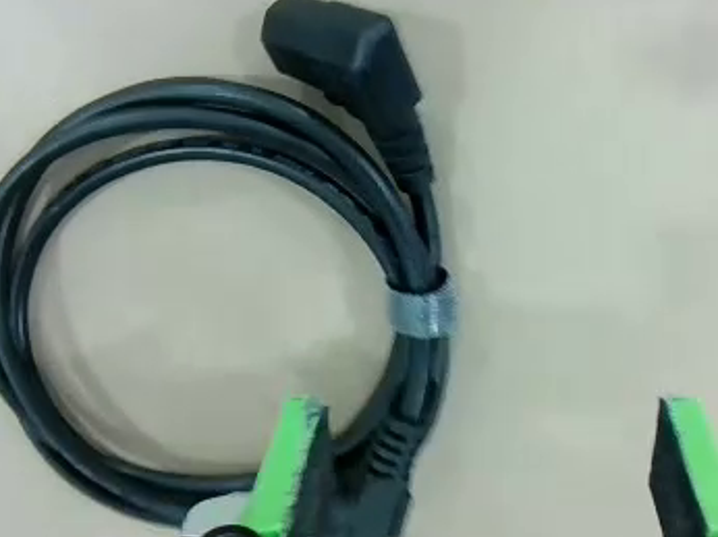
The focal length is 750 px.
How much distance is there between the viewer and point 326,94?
0.608 feet

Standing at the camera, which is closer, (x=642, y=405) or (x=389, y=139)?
(x=389, y=139)

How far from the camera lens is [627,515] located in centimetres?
24.3

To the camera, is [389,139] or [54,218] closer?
[389,139]

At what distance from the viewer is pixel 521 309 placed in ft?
0.725

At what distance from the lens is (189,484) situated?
237 mm

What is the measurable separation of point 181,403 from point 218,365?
1.9 cm

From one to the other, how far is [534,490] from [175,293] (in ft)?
0.437

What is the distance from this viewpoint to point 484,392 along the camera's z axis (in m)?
0.230

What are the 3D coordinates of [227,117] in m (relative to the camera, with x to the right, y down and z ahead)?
(-0.035, -0.039, 0.194)

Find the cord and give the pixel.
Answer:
[3,264]

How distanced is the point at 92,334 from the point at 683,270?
0.610 ft

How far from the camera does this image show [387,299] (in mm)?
222

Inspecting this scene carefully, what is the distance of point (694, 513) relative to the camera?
104 millimetres

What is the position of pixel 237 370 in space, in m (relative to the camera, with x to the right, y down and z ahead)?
(-0.038, 0.031, 0.231)

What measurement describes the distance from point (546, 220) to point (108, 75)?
133 mm

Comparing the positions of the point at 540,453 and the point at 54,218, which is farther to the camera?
the point at 540,453

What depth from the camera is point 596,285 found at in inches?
8.55
